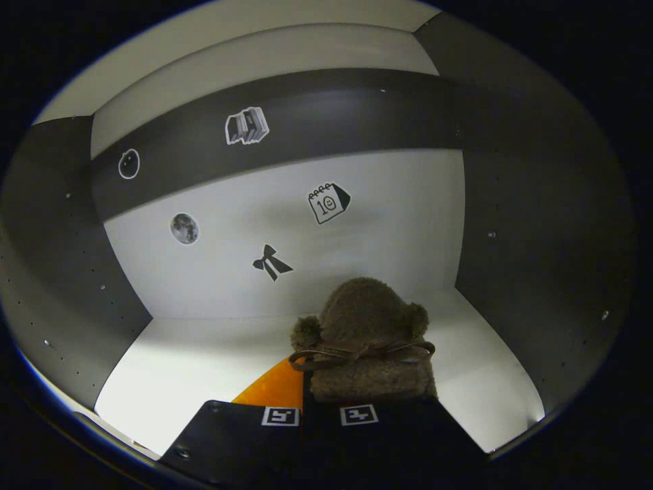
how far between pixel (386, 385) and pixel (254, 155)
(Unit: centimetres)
23.8
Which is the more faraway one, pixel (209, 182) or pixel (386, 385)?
pixel (209, 182)
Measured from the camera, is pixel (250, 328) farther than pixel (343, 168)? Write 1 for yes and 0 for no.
1
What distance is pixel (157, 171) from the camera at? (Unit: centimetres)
18.7
